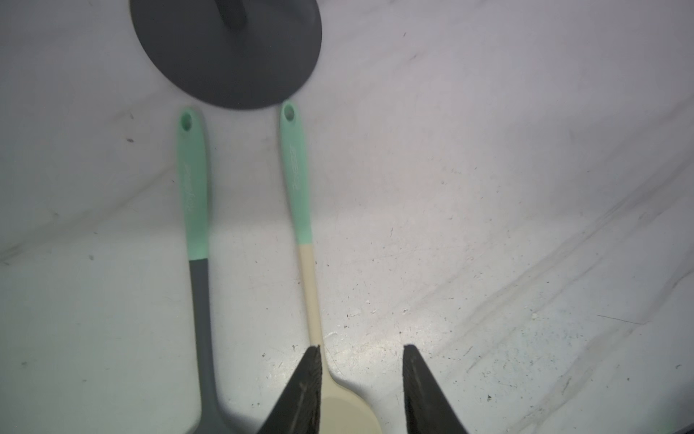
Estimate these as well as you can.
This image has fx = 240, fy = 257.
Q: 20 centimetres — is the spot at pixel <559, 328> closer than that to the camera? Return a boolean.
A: False
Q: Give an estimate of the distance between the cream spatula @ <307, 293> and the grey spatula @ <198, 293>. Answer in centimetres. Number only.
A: 8.0
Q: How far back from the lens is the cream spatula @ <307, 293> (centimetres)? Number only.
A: 20.4
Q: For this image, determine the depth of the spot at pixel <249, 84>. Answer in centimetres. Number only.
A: 18.9
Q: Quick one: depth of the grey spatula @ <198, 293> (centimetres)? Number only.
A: 18.1
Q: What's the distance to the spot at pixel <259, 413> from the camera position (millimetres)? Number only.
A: 195
